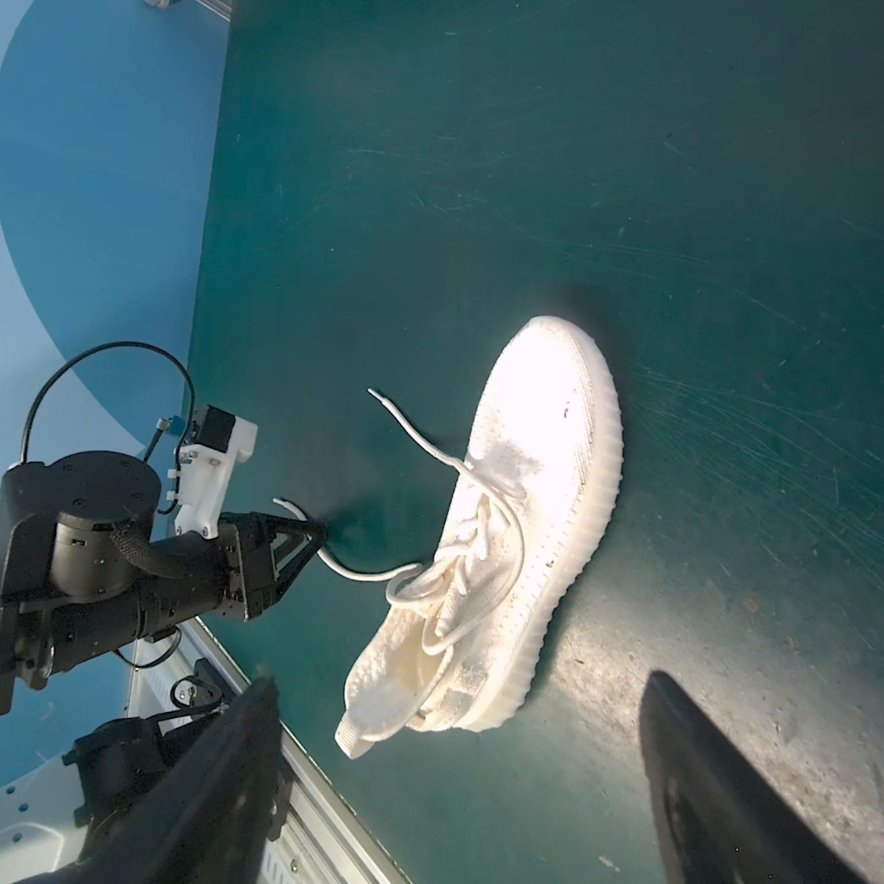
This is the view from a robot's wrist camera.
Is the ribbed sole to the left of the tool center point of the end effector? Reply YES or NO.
NO
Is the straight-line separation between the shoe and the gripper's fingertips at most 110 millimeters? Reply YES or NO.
NO
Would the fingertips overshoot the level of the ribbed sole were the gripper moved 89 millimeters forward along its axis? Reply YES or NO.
NO
